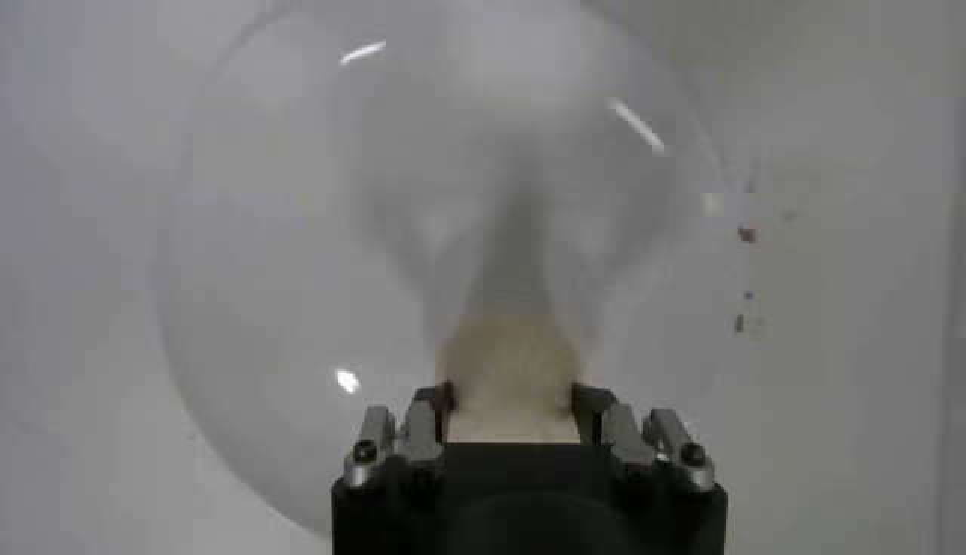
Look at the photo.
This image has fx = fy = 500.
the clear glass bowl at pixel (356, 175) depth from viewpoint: 273 mm
